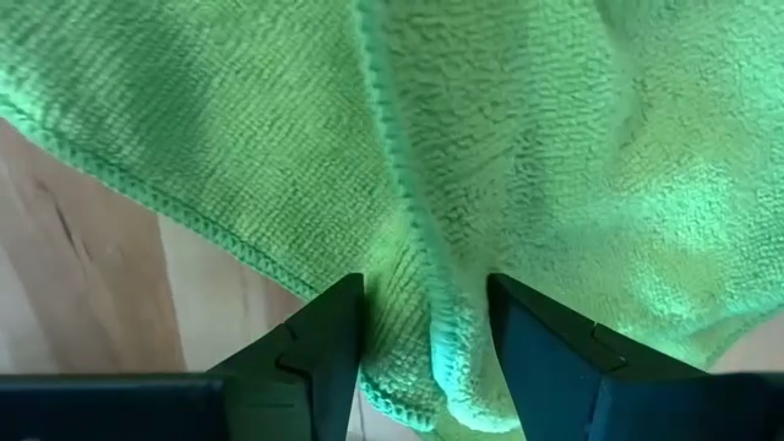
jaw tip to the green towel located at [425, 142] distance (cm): 4.1
